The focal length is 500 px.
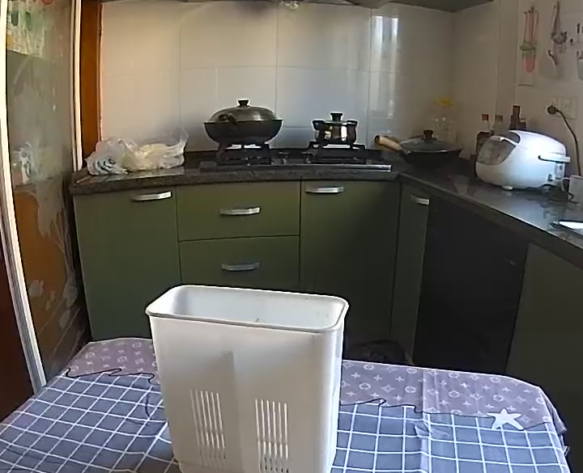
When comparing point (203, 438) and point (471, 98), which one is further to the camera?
point (471, 98)

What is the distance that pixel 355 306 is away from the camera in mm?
2077

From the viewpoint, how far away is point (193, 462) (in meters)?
0.387

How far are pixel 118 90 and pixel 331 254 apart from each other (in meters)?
1.268

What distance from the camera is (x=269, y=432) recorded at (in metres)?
0.354

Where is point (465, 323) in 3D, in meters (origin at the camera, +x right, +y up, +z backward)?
(0.530, -0.250, -1.436)

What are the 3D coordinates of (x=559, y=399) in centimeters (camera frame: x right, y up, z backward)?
(59.8, -33.8, -95.3)

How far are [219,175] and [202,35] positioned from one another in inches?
32.79

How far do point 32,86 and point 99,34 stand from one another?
2.773ft

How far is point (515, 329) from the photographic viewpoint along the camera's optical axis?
1151mm

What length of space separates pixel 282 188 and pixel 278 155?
1.013 feet

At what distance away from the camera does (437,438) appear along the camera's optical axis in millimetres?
442

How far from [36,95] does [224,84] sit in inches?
38.84

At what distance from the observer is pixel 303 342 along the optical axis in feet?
1.068

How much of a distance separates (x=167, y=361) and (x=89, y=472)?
153mm

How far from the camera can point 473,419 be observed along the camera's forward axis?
0.472 metres

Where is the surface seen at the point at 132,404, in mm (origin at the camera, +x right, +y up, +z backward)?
(-178, -179, -509)

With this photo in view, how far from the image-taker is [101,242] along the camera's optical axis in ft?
6.055

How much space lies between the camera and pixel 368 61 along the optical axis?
235.2 centimetres

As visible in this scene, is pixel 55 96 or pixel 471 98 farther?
pixel 471 98

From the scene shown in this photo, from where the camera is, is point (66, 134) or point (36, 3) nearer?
point (36, 3)

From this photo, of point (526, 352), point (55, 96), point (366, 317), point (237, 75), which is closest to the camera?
point (526, 352)

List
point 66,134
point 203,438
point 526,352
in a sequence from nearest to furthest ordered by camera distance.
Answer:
point 203,438 < point 526,352 < point 66,134
